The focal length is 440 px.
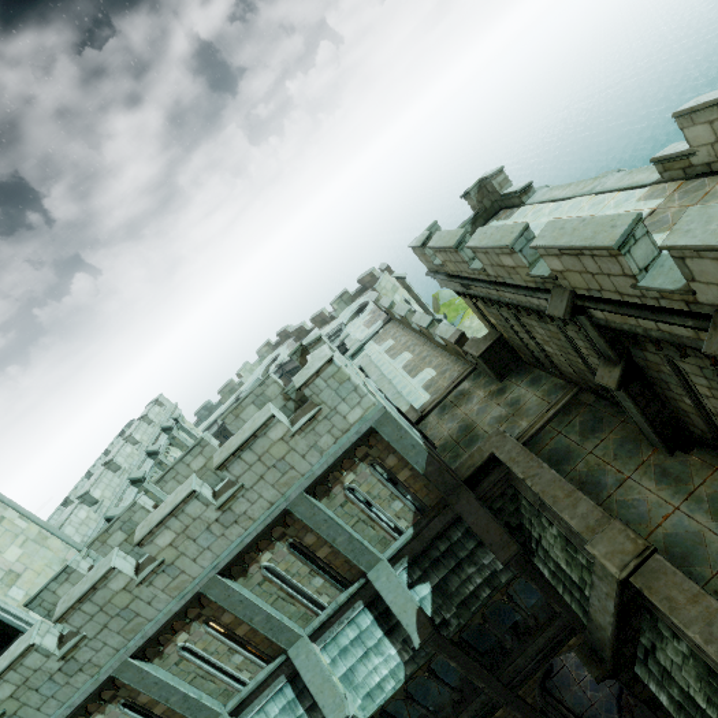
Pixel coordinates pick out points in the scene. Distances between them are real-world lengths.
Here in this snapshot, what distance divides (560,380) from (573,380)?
0.80m

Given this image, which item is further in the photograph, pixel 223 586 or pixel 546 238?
pixel 223 586

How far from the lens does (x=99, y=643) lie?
39.4ft

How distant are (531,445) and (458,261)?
591 cm

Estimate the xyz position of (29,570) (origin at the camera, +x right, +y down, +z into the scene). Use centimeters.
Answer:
(-1144, 734, 1599)

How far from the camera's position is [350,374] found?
1186 cm

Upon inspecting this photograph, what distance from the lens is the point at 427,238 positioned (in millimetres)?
14788

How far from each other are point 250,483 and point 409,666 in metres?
6.99

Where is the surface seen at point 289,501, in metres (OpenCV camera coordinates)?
(-1.86, 3.81, 12.01)

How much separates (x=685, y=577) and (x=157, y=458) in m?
26.2

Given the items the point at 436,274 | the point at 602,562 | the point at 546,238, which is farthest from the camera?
the point at 436,274

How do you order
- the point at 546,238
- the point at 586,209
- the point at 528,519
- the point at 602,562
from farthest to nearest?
the point at 528,519, the point at 586,209, the point at 602,562, the point at 546,238

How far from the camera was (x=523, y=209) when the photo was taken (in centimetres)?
1392

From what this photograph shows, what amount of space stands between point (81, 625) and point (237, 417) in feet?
21.3

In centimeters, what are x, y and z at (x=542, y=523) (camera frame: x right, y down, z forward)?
(490, 436, 1164)

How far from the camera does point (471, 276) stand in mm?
12785

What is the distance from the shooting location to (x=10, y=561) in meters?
15.7

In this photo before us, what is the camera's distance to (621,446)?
1086 centimetres

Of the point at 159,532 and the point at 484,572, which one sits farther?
the point at 484,572

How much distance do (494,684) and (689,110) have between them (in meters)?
15.4

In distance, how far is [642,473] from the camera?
32.7ft

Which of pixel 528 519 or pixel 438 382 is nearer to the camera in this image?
pixel 528 519

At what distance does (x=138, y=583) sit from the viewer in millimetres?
11758
